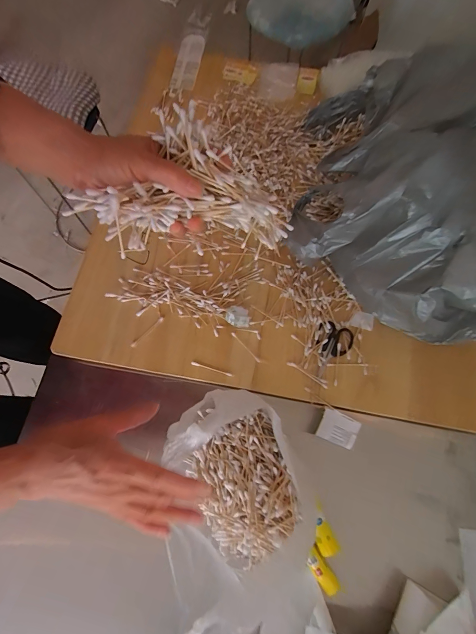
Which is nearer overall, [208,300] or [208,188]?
[208,188]

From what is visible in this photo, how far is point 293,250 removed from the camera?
514mm

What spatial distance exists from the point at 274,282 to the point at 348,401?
0.785 ft

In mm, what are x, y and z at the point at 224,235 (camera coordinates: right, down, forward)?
(-26, -159, 611)

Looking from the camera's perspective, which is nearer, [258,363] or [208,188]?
[208,188]

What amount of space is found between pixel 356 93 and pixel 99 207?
1.876 feet

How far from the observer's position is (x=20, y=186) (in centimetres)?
109.7

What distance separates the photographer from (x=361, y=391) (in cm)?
51.4

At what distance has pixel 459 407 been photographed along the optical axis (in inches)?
20.88

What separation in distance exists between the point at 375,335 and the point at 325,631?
0.448 metres

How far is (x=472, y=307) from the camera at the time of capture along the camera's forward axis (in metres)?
0.420

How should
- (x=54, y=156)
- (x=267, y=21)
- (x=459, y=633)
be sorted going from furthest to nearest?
(x=267, y=21), (x=459, y=633), (x=54, y=156)

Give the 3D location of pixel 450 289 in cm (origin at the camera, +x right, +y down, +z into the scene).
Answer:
(28.2, -3.7, 41.8)

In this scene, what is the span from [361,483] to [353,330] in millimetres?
262

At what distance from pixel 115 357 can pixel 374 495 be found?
49.6 cm

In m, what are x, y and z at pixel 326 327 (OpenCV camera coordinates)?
(0.151, 0.017, 0.539)

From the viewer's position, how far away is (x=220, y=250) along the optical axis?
1.973 feet

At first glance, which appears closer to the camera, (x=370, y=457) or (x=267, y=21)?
(x=370, y=457)

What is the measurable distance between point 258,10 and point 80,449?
117.0 centimetres

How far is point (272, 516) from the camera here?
41.0 cm

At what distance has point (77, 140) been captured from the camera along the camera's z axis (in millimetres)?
274

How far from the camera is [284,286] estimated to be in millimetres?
572

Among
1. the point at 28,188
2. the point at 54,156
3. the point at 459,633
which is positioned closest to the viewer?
the point at 54,156
